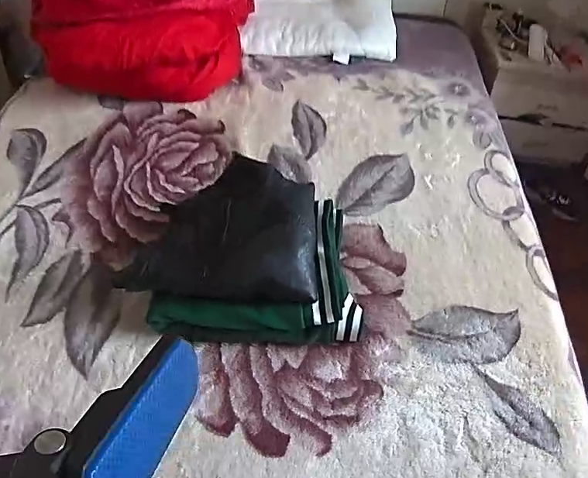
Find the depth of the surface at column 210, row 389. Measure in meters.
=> Somewhere near 0.720m.
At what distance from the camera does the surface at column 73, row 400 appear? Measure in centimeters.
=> The surface at column 73, row 400 sits about 73.6cm away.
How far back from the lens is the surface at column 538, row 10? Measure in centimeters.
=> Its depth is about 161.3cm.
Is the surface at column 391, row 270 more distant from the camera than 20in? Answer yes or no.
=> Yes.
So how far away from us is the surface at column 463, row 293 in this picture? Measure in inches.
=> I'd say 35.1in.
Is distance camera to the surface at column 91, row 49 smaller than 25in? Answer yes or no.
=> No.
